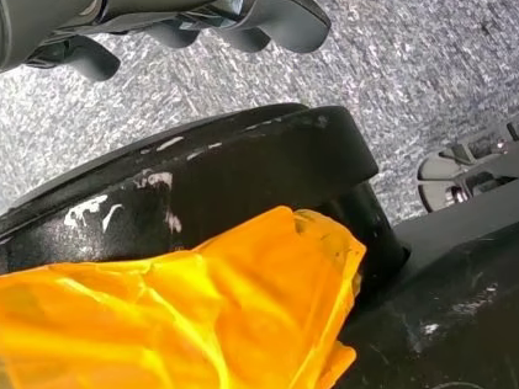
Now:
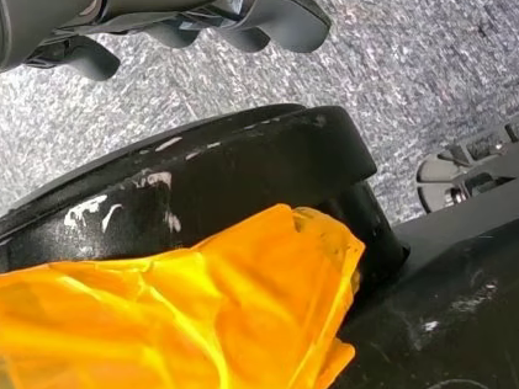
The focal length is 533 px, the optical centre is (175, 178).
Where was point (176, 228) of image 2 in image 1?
[177, 229]
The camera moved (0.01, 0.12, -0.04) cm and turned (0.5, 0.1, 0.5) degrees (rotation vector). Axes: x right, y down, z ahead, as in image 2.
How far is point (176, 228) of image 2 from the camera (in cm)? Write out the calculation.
In image 1: (177, 229)
Lens distortion: small
Without the rotation = (177, 229) rotated by (-0.5, -0.1, -0.5) degrees = (177, 234)
Parallax in y = 234 - 228 = 6 px, too small to triangulate
Depth by eye ~ 11.8 cm
